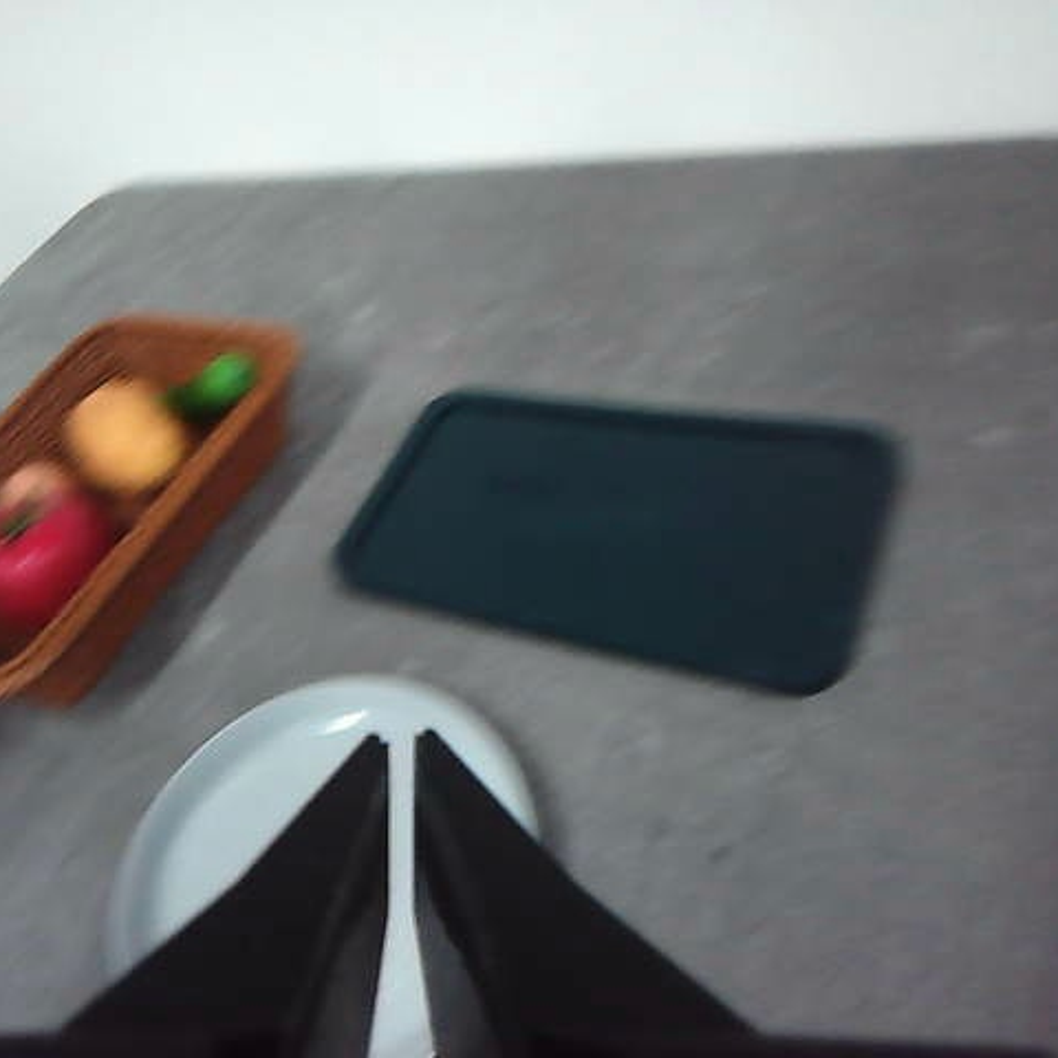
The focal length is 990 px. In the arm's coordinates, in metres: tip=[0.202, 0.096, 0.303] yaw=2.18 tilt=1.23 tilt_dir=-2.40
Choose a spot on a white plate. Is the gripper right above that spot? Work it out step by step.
White plate: pixel (223, 807)
Going straight down, the gripper lands: below the image
Gap right in the image ~ -0.181 m
Gap up in the image ~ 0.187 m
Image right, in the arm's axes = (cos(yaw), sin(yaw)) = (cos(2.18), sin(2.18)) = (-0.572, 0.820)
Image up, in the arm's axes = (-sin(yaw), cos(yaw)) = (-0.820, -0.572)
Move = gap right * image right + gap up * image up = -0.181 * (-0.572, 0.820) + 0.187 * (-0.820, -0.572) = (-0.050, -0.255) m
New position = tip + move = (0.202, 0.096) + (-0.050, -0.255) = (0.152, -0.159) m
Distance to move = sqrt((-0.050)**2 + (-0.255)**2) = 0.260 m
Lined up (within 0.02 m)? 0.260 >= 0.02, so no
